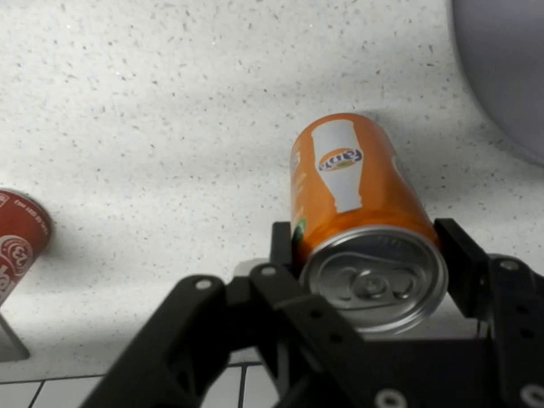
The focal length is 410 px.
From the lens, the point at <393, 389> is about 6.9 cm away.
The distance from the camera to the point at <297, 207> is 17.0 cm.
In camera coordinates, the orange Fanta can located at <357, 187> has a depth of 15.5 cm.
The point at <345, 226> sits 13.9 cm from the camera.
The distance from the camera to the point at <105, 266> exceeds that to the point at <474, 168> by 6.4 cm.
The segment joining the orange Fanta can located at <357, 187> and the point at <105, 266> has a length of 24.3 cm.
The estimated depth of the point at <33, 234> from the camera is 28.1 cm.
